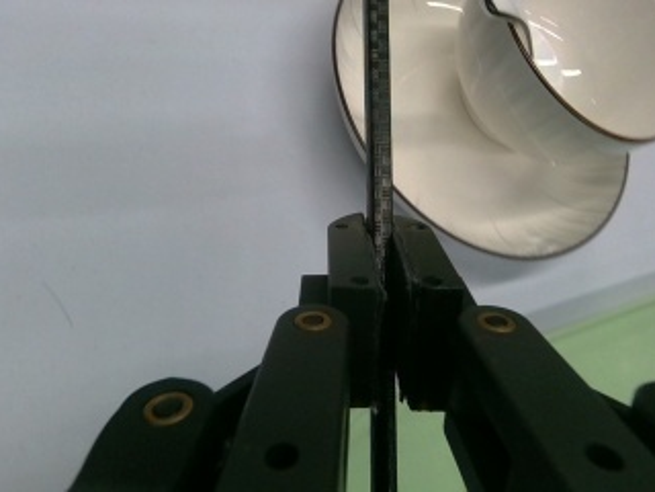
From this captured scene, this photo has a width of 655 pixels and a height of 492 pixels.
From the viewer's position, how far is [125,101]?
0.630 feet

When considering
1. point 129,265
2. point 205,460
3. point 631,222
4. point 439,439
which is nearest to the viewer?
point 205,460

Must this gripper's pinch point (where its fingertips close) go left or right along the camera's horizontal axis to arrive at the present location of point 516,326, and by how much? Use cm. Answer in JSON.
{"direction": "right", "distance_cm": 2.1}

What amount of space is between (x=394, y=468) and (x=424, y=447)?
0.379 ft

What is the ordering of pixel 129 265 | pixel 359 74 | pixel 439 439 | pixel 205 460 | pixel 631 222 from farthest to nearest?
pixel 631 222 > pixel 359 74 > pixel 439 439 > pixel 129 265 > pixel 205 460

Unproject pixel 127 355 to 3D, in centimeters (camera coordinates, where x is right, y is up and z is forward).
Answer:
(-7.6, -4.2, 16.9)

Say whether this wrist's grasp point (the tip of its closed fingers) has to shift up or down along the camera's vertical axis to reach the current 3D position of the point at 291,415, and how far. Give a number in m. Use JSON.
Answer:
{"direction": "down", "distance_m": 0.019}

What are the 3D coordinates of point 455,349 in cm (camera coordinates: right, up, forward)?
(2.3, -1.8, 7.8)

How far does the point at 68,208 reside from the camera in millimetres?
174

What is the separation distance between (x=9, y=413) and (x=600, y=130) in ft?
0.81

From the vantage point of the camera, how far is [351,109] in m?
0.20

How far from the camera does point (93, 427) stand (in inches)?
6.27

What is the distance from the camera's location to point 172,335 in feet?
0.58

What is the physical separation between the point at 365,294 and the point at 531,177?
0.21 m

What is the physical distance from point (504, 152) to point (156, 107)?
7.18 inches

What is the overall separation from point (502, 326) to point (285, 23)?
0.21 m

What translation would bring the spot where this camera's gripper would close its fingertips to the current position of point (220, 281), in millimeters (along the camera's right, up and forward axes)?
(-56, -13, 75)

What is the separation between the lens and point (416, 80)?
24.1 cm

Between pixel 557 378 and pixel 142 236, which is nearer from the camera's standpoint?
pixel 557 378

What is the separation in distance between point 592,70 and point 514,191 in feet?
0.27

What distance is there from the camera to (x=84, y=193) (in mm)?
177

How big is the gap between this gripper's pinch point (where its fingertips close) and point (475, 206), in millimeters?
140

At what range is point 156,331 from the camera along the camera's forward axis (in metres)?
0.17

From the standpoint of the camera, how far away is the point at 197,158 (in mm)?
197

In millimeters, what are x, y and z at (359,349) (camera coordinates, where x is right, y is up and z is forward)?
(6, -19, 82)

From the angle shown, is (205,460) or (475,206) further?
(475,206)

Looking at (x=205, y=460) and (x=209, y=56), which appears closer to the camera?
(x=205, y=460)
